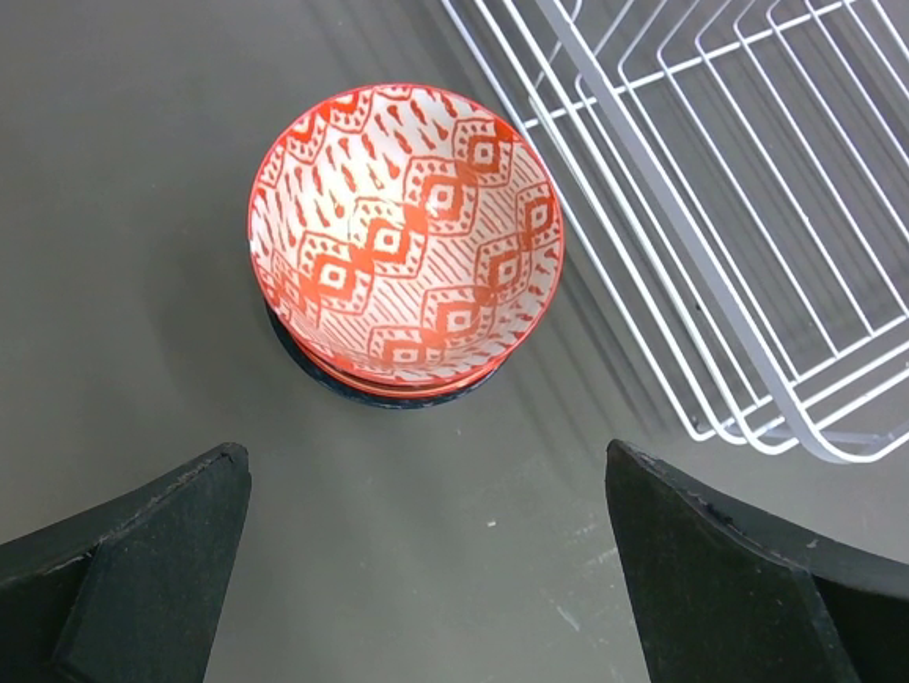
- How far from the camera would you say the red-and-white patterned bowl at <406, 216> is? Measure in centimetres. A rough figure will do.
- Around 27 centimetres.
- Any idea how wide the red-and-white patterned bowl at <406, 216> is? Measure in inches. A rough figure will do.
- It measures about 5 inches.
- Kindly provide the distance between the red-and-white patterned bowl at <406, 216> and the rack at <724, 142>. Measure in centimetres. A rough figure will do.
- That's roughly 23 centimetres.
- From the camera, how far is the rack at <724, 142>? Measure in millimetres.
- Estimated at 378 millimetres.
